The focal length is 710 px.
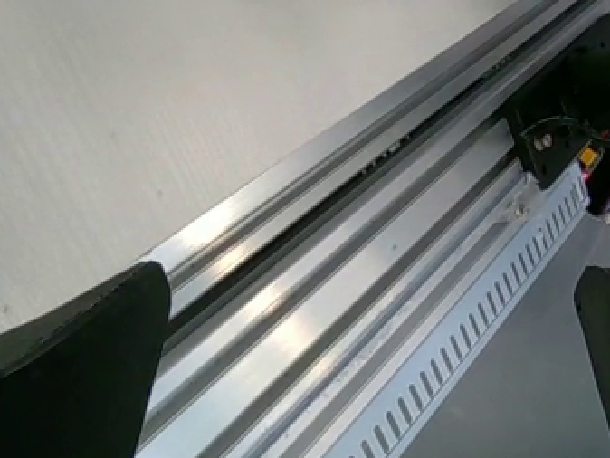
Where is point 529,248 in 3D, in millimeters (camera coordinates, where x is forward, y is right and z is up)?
(473, 155, -14)

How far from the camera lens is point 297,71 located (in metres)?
0.340

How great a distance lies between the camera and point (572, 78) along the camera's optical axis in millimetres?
489

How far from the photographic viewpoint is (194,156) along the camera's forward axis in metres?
0.302

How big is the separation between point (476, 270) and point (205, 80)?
0.215 m

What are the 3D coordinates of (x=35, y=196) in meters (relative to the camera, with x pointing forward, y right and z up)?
(0.259, -0.094, 0.012)

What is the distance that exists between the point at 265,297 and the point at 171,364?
5.3cm

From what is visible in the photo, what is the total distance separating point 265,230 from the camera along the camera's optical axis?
1.078ft

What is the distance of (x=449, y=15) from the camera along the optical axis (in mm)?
422

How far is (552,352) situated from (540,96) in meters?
0.182

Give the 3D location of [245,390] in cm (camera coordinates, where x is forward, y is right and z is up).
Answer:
(31.6, -2.5, -7.0)

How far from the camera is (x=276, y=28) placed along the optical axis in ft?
1.087

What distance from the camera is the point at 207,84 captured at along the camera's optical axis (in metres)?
0.306

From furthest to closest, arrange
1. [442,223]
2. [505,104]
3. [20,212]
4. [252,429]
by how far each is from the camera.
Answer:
[505,104] > [442,223] > [252,429] > [20,212]

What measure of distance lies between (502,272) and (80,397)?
0.376 metres

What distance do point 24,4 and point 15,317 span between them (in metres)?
0.110

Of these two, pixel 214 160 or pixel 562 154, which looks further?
pixel 562 154

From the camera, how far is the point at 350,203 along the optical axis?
0.365 metres

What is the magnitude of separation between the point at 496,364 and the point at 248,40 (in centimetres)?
25.8

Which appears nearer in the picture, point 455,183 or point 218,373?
point 218,373

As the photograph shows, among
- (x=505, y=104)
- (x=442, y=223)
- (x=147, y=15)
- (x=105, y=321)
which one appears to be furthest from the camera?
(x=505, y=104)

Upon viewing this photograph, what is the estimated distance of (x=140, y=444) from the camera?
0.285 meters

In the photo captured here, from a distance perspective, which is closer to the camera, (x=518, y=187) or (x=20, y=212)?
(x=20, y=212)
